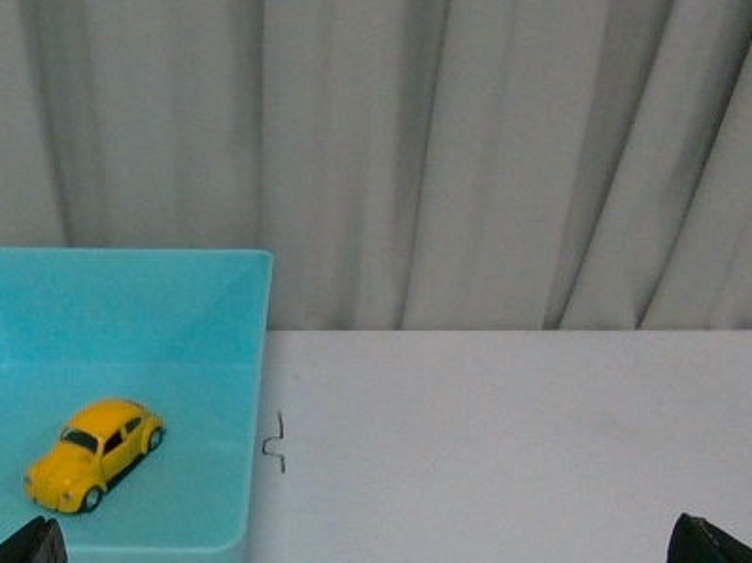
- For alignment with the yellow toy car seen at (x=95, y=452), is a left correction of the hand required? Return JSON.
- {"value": true}
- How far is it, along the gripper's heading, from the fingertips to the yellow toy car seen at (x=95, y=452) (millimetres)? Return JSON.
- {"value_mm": 289}
